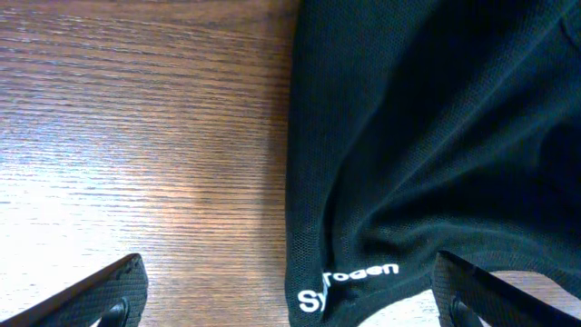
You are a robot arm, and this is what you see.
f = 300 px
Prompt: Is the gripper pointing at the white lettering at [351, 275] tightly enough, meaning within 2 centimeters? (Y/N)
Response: N.

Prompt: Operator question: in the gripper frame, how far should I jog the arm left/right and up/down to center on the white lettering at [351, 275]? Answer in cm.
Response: 2.6 centimeters right, 2.2 centimeters down.

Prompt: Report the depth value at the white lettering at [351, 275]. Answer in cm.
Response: 12.1 centimeters.

